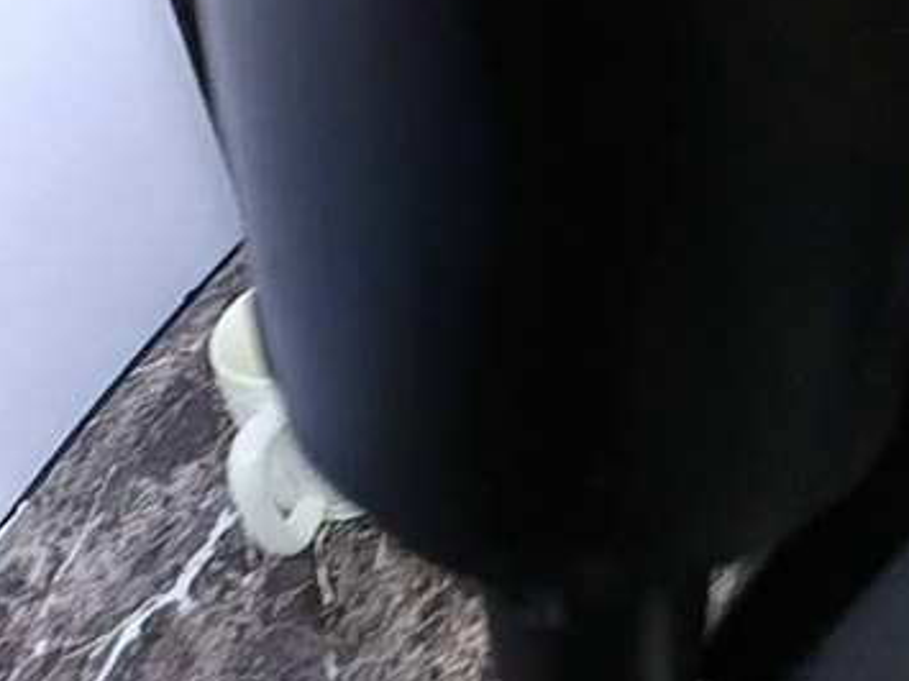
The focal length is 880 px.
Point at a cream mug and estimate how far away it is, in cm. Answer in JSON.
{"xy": [282, 500], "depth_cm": 35.5}
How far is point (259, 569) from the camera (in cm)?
38.0
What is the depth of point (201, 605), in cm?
36.9
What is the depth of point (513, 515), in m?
0.04
